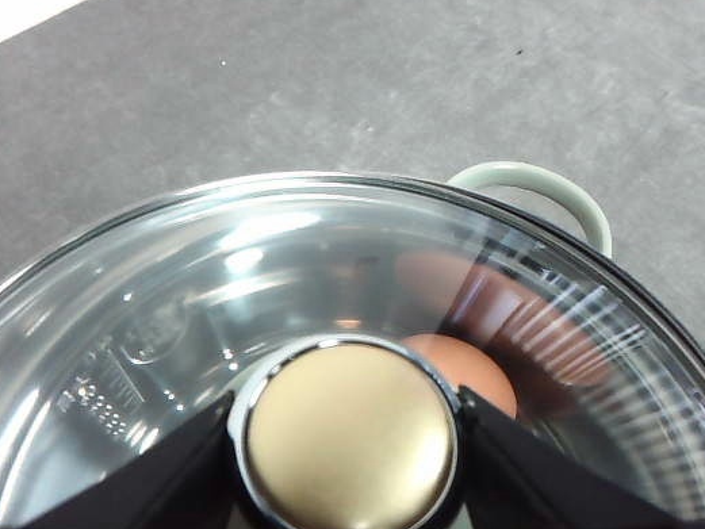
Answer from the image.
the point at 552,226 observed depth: 20.9 cm.
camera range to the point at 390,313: 23.6 cm.
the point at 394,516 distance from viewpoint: 10.0 cm.
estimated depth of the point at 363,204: 22.0 cm.
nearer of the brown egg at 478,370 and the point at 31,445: The point at 31,445.
